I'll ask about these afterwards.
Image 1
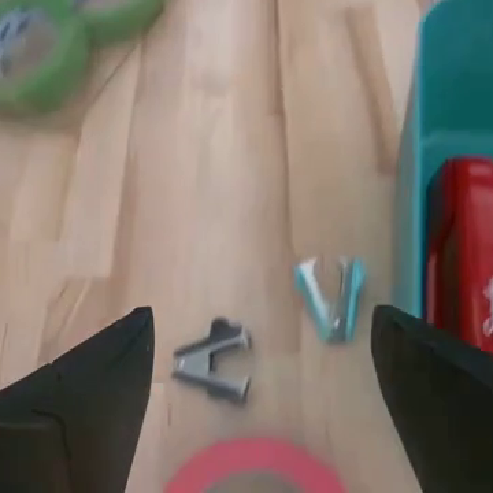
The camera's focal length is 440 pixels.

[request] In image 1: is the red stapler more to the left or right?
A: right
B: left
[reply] A: right
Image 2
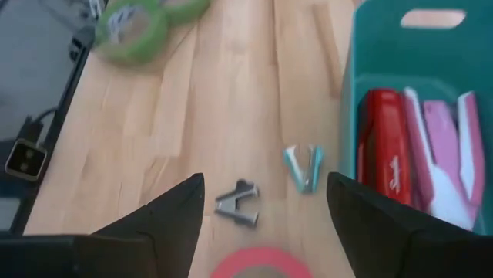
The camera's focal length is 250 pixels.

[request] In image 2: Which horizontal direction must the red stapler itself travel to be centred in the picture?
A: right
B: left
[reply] B: left
